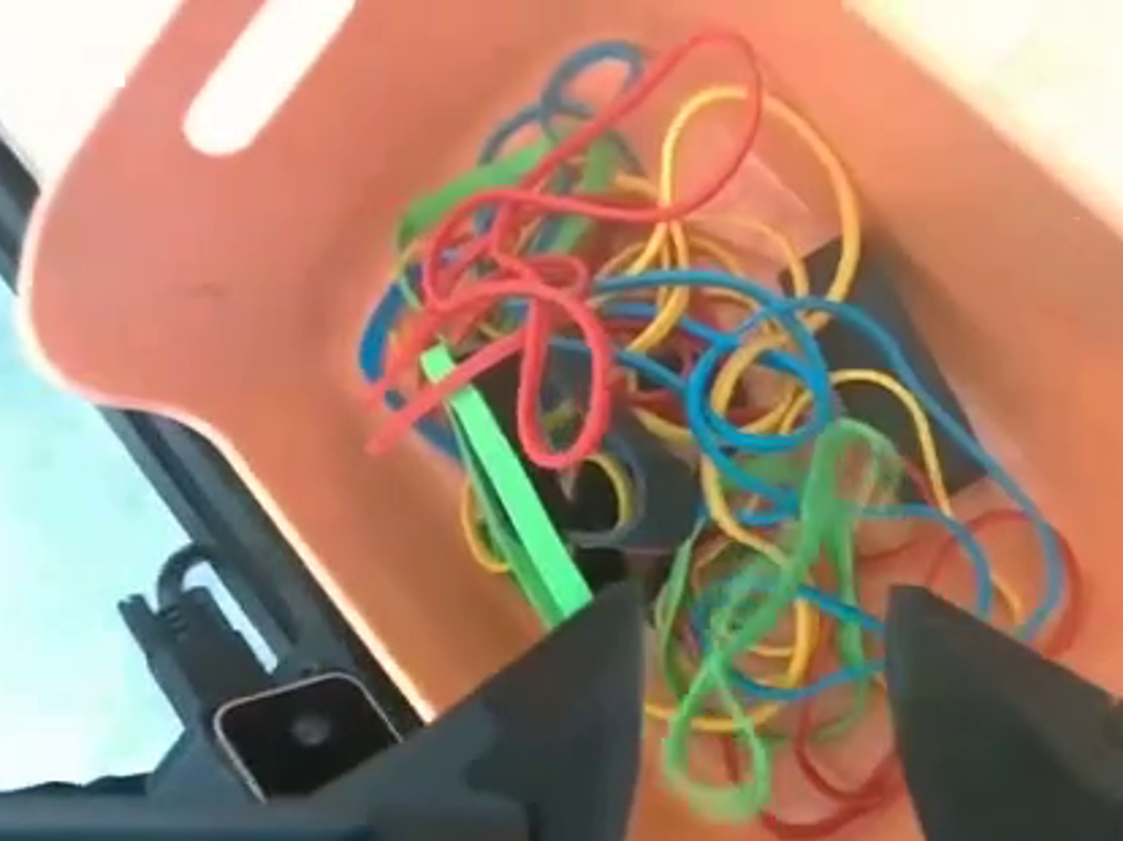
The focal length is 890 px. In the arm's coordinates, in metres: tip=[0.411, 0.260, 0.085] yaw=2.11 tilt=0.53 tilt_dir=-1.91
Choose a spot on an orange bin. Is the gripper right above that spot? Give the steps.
Orange bin: pixel (210, 261)
Spot straight below the gripper: (866, 596)
Gap right in the picture ≈ -0.135 m
Gap up in the picture ≈ 0.072 m
Picture right, in the arm's axes = (cos(yaw), sin(yaw)) = (cos(2.11), sin(2.11)) = (-0.513, 0.858)
Picture up, in the arm's axes = (-sin(yaw), cos(yaw)) = (-0.858, -0.513)
Move = gap right · picture right + gap up · picture up = -0.135 · (-0.513, 0.858) + 0.072 · (-0.858, -0.513) = (0.007, -0.153) m
Target = tip + move = (0.411, 0.260) + (0.007, -0.153) = (0.418, 0.107) m
Length of the move = √(0.007² + (-0.153)²) = 0.153 m
Lined up (within 0.02 m)? 0.153 ≥ 0.02, so no
